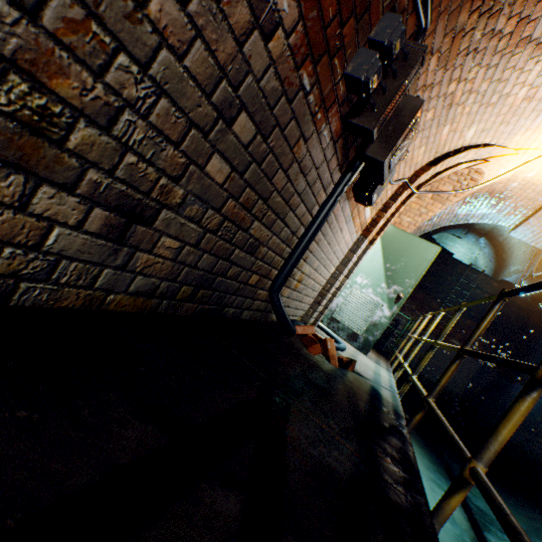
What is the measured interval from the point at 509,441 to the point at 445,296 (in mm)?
4903

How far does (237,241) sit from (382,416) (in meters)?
1.64

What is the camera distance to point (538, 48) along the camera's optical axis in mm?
2707

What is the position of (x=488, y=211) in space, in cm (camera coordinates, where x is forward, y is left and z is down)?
(649, -436, -119)

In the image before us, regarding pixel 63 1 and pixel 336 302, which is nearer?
pixel 63 1

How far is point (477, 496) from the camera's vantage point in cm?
492

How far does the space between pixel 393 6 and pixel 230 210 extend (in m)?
1.25

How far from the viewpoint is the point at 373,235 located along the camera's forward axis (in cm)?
411

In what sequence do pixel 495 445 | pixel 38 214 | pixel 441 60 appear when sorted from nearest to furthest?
pixel 38 214 → pixel 495 445 → pixel 441 60

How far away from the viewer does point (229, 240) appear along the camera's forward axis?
162 centimetres

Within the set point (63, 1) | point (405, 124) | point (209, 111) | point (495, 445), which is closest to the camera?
point (63, 1)

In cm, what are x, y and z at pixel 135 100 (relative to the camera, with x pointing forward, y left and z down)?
(86, 36, -45)

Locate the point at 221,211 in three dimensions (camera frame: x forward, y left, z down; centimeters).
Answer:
(143, 22, -27)

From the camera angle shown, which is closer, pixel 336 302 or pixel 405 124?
pixel 405 124

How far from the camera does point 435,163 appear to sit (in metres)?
3.89

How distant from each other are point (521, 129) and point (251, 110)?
4.18 m

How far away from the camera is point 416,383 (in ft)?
10.0

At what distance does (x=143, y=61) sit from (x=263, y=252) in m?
1.30

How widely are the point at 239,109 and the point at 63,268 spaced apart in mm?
804

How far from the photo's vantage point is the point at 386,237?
5581 millimetres

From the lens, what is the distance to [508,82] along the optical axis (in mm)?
3026

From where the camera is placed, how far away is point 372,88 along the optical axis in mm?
1615

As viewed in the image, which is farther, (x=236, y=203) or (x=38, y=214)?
(x=236, y=203)
